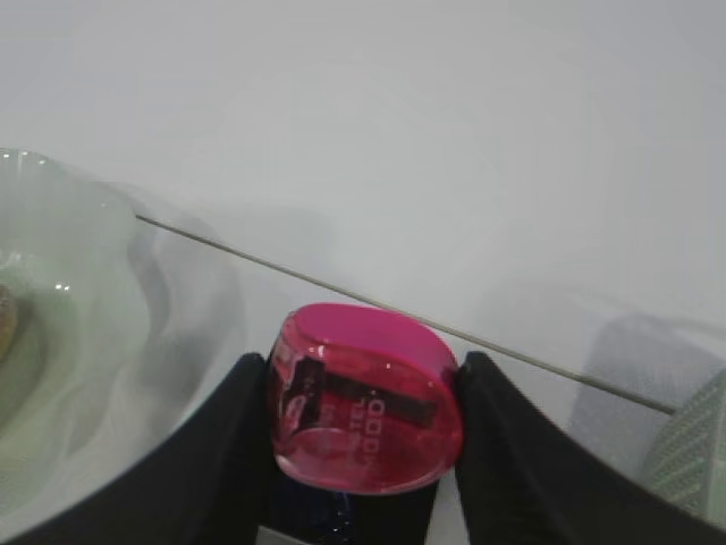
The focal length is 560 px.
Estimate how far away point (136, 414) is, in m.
0.29
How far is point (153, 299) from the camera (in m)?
0.33
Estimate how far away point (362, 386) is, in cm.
10.4
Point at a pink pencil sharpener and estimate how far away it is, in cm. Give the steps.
Pixel: (366, 419)
Edge pixels: (270, 399), (455, 399)
Apparent size = 455 - 270 = 185 px
Actual size ≈ 3.5 cm
Distance from the camera = focal length · actual size / apparent size = 560 · 3.5 / 185 = 10.6 cm
